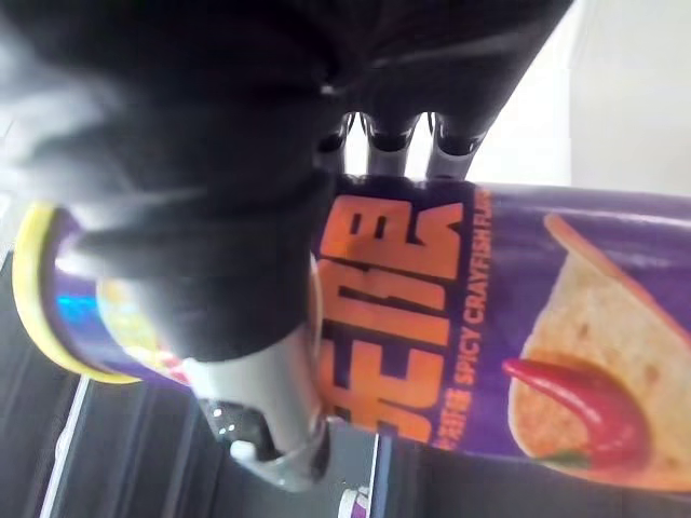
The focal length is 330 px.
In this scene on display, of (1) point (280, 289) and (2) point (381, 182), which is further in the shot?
(2) point (381, 182)

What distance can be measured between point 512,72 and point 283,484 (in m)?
0.110

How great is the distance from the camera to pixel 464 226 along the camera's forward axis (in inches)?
3.50

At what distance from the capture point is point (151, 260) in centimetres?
5.0

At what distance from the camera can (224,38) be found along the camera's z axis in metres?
0.037

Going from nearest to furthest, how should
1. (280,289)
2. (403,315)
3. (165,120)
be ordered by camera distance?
(165,120)
(280,289)
(403,315)

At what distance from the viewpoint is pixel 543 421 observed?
80 millimetres

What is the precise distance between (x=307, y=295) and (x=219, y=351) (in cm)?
2.0

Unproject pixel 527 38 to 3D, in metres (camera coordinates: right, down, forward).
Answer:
(0.034, -0.042, 0.059)

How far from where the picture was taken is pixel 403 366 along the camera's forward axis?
0.084 meters

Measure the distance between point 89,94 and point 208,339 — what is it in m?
0.040

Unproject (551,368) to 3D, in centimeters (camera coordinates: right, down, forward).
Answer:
(5.1, 2.3, 7.8)

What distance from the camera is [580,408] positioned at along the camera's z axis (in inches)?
3.02

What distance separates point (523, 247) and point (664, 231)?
3.4 cm

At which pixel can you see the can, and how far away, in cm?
(509,325), 8.0 cm

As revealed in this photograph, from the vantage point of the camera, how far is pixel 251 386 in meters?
0.067

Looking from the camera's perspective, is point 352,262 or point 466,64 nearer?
point 466,64

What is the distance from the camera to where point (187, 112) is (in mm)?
39
